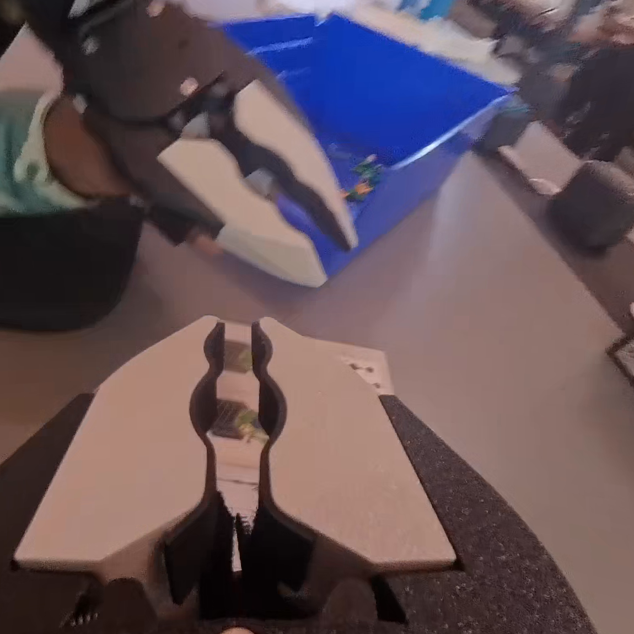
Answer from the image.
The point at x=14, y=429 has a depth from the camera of 7 in.
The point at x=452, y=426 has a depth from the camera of 11 in.
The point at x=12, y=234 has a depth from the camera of 10 in.
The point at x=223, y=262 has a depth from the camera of 13 in.
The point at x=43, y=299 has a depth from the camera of 9 in.
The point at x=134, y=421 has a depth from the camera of 3 in.
